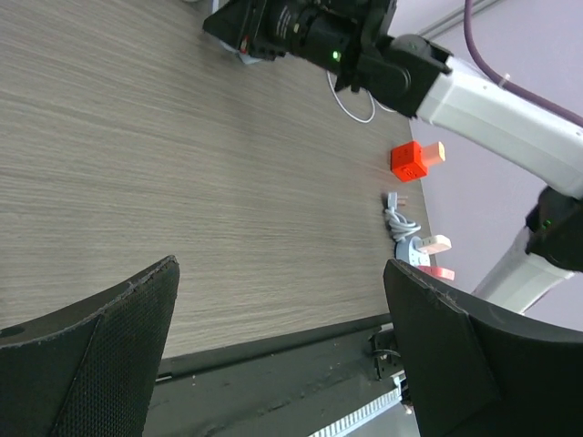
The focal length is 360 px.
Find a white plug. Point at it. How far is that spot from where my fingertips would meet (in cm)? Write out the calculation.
Where the fingertips would meet: at (284, 264), depth ≈ 14.9 cm
White plug: at (432, 245), depth ≈ 68.6 cm
Ahead = object depth - fingertip depth = 68.6 - 14.9 = 53.7 cm
Right of the fingertips ≈ 27.2 cm
Down from the fingertips ≈ 3.0 cm
Total distance = √(ahead² + right² + down²) = √(53.7² + 27.2² + 3.0²) = 60.3 cm
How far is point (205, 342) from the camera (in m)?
0.369
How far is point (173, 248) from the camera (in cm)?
36.7
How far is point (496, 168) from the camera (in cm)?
83.4
